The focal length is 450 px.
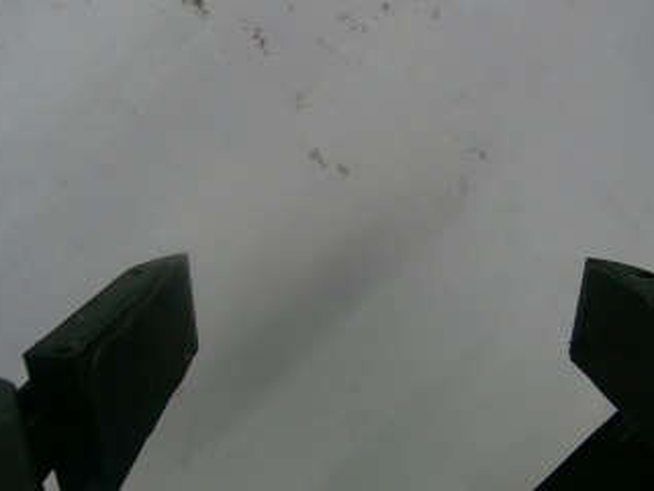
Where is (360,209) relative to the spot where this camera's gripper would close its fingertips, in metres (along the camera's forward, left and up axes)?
(0.073, -0.002, 0.023)

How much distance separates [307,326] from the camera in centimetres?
18.9

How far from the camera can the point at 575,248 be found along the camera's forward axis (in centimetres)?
20.4

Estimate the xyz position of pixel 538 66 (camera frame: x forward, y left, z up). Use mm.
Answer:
(191, -92, 78)

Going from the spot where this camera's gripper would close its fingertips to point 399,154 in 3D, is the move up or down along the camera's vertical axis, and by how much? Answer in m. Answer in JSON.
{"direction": "up", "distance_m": 0.046}

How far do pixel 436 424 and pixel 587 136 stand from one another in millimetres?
149

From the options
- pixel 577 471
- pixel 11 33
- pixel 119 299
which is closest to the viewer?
pixel 119 299

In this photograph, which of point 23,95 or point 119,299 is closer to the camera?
point 119,299

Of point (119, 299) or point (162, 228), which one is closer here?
point (119, 299)

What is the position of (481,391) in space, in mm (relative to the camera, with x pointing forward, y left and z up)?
(205, -72, -68)

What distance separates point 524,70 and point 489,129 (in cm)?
3.0

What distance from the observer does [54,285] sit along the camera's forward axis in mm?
172

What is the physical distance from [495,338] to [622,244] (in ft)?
0.25

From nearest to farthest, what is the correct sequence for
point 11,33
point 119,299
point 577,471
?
point 119,299, point 11,33, point 577,471

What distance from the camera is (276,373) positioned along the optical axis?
19.0 centimetres

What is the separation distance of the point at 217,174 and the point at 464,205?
0.10 meters

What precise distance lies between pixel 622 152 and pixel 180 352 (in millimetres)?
211

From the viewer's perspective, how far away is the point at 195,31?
0.17 m

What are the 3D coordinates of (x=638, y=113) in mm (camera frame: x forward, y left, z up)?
(201, -144, 61)

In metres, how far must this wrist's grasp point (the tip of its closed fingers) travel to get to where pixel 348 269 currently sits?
0.08

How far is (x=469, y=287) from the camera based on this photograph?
7.81 inches

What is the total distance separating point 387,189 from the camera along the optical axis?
187 mm

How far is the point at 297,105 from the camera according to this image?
0.18 m

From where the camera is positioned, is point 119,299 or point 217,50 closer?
point 119,299

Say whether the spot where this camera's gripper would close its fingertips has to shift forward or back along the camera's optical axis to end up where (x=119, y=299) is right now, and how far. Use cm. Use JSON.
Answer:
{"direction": "back", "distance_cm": 3.8}

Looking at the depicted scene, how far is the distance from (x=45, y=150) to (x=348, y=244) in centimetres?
12.0

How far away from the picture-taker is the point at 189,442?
18.7cm
